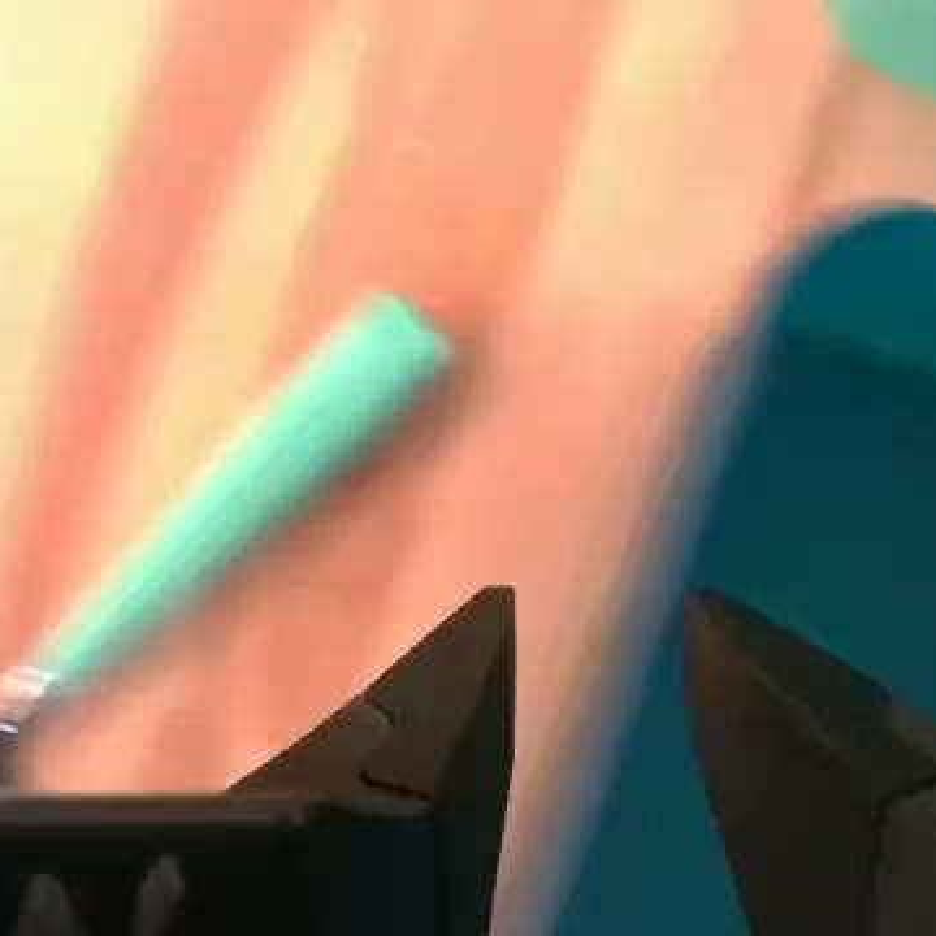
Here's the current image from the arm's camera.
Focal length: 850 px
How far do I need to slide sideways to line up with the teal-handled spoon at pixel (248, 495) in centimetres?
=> It's 6.9 centimetres to the left.
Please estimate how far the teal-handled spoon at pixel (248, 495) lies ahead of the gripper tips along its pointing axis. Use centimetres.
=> The teal-handled spoon at pixel (248, 495) is 6.8 centimetres ahead.
